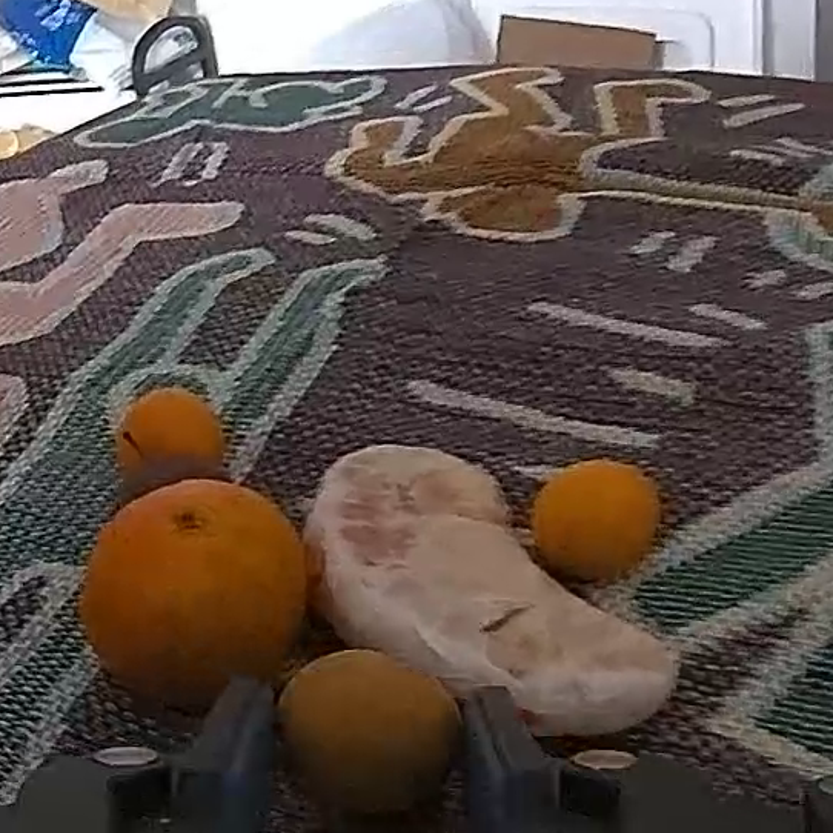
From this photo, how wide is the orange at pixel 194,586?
About 3.9cm
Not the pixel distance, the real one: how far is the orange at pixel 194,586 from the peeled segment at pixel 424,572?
About 4.1cm
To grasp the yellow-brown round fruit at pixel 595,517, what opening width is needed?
About 2.5cm
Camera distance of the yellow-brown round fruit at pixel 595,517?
About 21.7cm
